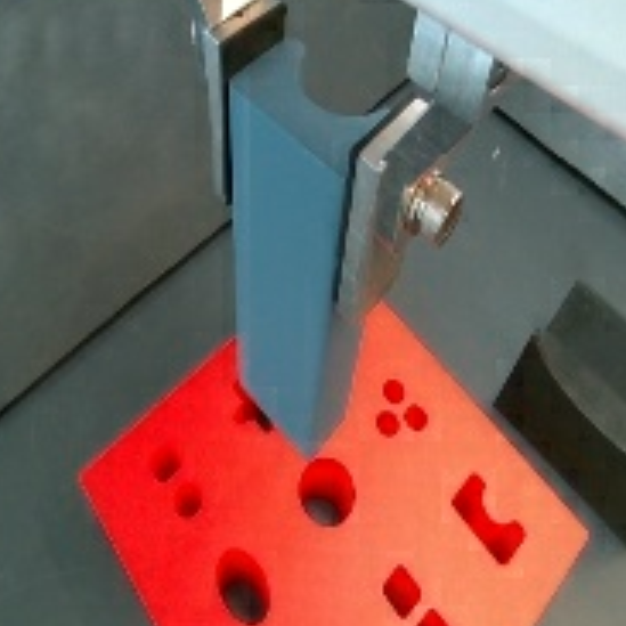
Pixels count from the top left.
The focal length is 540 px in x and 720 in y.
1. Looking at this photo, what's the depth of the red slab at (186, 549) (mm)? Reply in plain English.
Looks like 308 mm.
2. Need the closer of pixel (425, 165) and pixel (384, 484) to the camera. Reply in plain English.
pixel (425, 165)
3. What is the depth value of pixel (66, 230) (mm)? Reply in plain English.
It's roughly 402 mm from the lens.
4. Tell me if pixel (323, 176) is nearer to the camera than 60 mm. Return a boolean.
False
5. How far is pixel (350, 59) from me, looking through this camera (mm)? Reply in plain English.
551 mm or so.
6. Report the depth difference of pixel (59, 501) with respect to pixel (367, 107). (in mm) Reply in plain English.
Roughly -216 mm.
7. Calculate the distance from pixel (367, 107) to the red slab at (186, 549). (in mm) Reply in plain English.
It comes to 402 mm.
